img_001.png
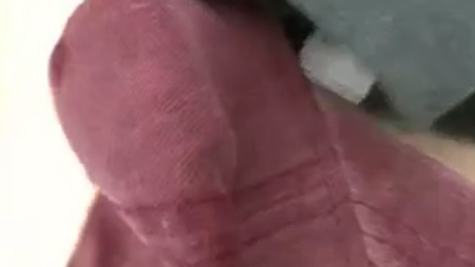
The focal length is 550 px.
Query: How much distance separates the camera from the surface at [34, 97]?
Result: roughly 0.314 metres
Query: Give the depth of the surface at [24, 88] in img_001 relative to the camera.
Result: roughly 0.317 metres
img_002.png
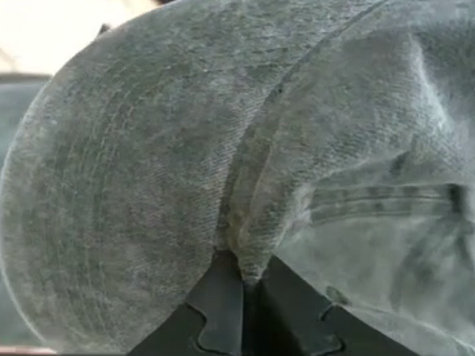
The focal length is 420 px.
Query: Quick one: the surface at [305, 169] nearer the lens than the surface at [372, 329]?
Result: no
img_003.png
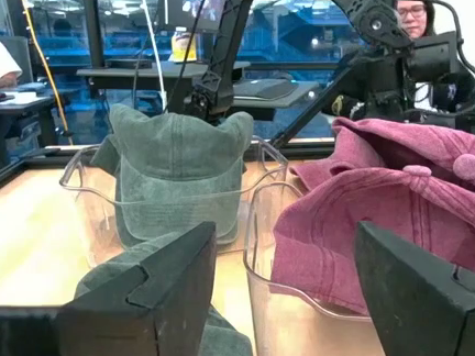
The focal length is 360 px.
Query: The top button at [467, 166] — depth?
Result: roughly 0.228 metres
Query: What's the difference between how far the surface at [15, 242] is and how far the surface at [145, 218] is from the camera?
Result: roughly 0.065 metres
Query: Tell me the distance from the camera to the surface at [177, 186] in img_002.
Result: roughly 0.113 metres
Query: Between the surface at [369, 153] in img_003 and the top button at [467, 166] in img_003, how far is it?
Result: roughly 0.064 metres
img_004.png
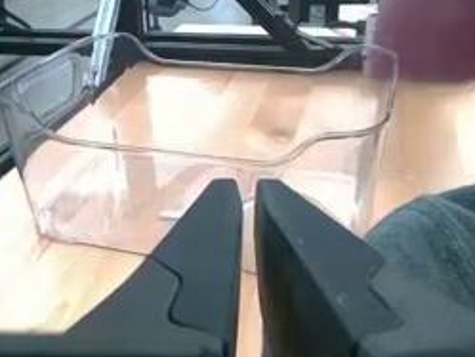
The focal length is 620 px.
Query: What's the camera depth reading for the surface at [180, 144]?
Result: roughly 0.600 metres
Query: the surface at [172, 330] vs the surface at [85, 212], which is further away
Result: the surface at [85, 212]
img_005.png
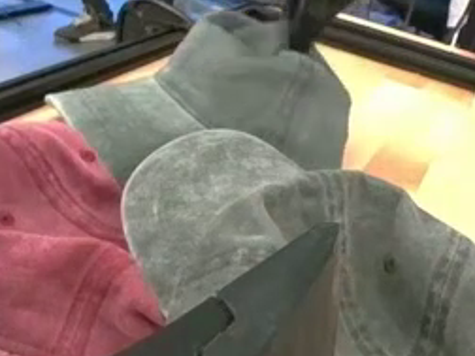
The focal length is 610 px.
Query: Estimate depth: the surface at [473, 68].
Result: roughly 0.723 metres
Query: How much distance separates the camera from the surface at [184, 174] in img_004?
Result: roughly 0.410 metres
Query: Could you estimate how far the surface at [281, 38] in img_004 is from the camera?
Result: roughly 0.803 metres
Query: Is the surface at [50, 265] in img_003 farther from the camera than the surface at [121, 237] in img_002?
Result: yes
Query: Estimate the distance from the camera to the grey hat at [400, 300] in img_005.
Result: roughly 0.307 metres
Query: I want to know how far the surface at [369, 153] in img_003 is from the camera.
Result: roughly 0.256 metres
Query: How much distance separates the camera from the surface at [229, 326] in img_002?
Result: roughly 0.064 metres
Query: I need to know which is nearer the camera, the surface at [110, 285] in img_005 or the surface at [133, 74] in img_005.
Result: the surface at [110, 285] in img_005
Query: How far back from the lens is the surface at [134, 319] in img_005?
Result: roughly 0.283 metres
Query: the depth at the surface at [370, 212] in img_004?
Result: roughly 0.465 metres
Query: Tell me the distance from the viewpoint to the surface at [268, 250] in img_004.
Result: roughly 0.095 metres
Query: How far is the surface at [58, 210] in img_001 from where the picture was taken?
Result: roughly 0.286 metres
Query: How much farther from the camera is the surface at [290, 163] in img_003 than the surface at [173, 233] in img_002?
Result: 0.665 metres
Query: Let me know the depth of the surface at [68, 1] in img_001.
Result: roughly 0.330 metres
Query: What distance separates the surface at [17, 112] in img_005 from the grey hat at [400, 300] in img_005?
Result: roughly 0.338 metres
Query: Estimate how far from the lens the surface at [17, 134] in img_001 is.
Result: roughly 0.309 metres
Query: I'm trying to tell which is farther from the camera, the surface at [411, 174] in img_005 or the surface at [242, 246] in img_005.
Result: the surface at [411, 174] in img_005
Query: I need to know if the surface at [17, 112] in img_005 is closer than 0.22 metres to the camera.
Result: no
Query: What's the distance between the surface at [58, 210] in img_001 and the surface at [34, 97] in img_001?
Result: roughly 0.072 metres
